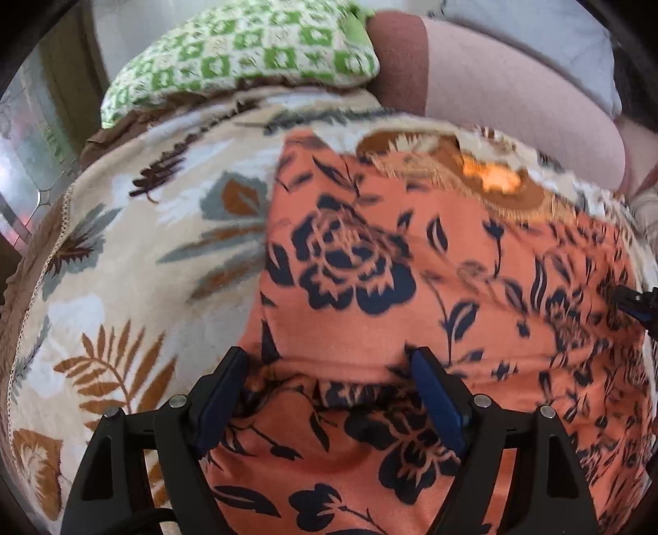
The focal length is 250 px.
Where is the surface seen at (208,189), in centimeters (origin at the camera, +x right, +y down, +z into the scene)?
(-10.3, -7.9, 19.2)

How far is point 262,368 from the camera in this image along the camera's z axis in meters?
0.108

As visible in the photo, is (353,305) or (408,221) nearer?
(353,305)

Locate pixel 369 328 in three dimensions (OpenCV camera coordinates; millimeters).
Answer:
(19, 22, 110)

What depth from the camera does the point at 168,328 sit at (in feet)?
0.424

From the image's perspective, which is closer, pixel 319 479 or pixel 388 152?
pixel 319 479

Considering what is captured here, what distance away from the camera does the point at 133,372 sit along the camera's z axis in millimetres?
112

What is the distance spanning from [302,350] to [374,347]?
0.104 ft

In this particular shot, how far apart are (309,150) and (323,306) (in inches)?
4.42

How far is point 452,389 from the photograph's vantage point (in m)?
0.076

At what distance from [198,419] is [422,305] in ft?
0.341

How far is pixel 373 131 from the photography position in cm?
24.9

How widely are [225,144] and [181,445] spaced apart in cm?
27.6

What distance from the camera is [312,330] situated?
110 mm

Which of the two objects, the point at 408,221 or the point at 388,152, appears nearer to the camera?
the point at 408,221

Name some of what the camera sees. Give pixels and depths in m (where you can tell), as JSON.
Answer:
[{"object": "orange floral garment", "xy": [411, 255], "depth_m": 0.133}, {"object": "green pillow", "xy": [247, 50]}, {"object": "leaf-patterned blanket", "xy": [136, 231], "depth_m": 0.176}]

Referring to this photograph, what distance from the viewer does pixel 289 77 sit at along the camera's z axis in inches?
9.46

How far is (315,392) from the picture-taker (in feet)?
0.338
